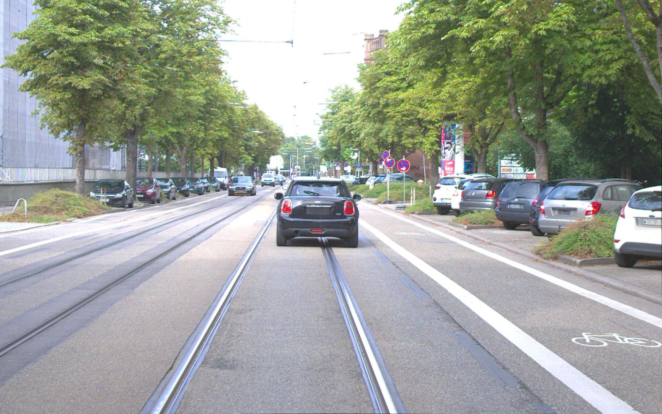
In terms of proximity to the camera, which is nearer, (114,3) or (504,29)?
(504,29)

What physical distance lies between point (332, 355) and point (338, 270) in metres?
8.15

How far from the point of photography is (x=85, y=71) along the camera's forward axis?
150ft

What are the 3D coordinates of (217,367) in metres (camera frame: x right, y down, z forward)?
(-0.87, 1.27, 9.22)

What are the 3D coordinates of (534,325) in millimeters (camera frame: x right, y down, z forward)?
(2112, 1247, 12102)

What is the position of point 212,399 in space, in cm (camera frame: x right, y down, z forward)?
(-78, 131, 792)

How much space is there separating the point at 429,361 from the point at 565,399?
160 cm

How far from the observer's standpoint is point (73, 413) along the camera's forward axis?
24.0ft

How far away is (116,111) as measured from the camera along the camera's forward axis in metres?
57.2

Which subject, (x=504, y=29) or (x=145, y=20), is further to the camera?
(x=145, y=20)

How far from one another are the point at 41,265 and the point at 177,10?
45.0 meters

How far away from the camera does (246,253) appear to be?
2139 centimetres

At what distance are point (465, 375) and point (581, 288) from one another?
25.1 feet

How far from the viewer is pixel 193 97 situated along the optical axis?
6649 centimetres

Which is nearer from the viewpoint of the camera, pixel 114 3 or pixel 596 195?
pixel 596 195

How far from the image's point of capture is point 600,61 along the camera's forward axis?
3475 centimetres

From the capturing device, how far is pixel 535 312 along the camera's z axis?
13.2 m

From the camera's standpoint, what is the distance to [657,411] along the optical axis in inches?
312

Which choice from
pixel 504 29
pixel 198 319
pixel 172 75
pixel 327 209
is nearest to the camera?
pixel 198 319

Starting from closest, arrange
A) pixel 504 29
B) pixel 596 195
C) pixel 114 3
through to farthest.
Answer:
1. pixel 596 195
2. pixel 504 29
3. pixel 114 3

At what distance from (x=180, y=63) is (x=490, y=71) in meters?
21.9

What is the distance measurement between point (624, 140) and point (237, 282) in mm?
30500

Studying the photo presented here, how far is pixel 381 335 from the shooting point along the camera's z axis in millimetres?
10951
